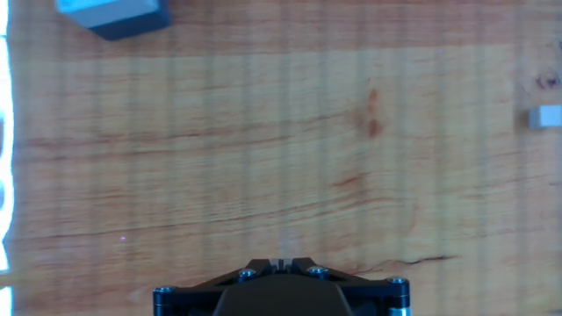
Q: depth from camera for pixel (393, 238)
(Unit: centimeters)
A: The depth is 40.9 cm.
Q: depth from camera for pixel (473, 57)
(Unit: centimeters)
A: The depth is 41.0 cm.
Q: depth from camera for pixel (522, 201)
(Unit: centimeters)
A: The depth is 40.4 cm.
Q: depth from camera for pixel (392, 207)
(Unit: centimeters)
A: The depth is 41.0 cm.
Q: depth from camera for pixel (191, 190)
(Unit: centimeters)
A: The depth is 42.0 cm.
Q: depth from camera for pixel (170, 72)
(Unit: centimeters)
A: The depth is 42.5 cm.
